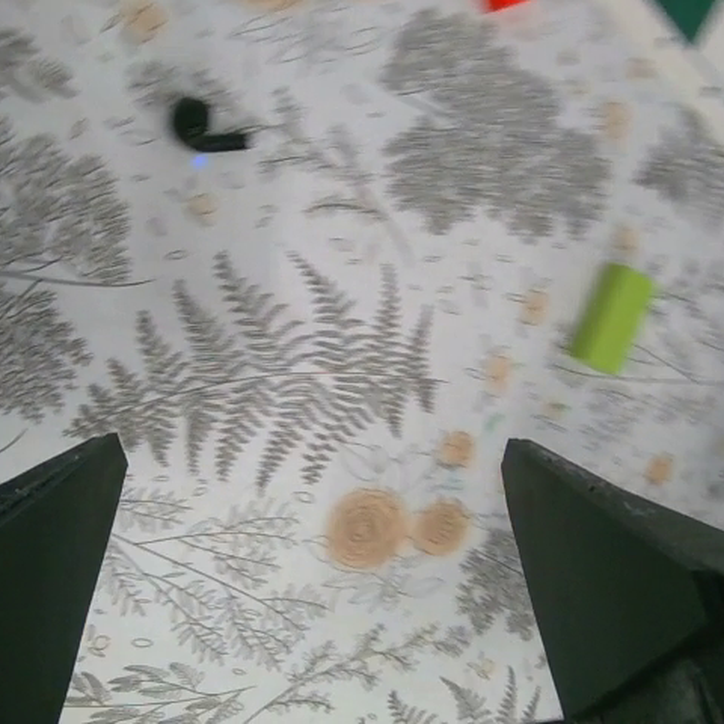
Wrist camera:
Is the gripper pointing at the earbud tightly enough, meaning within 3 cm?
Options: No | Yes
No
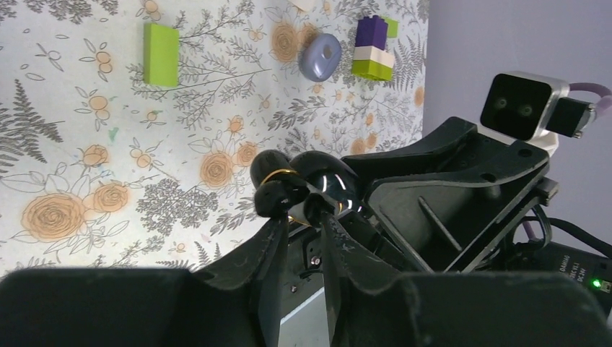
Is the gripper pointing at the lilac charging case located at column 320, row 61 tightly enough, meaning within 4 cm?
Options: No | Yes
No
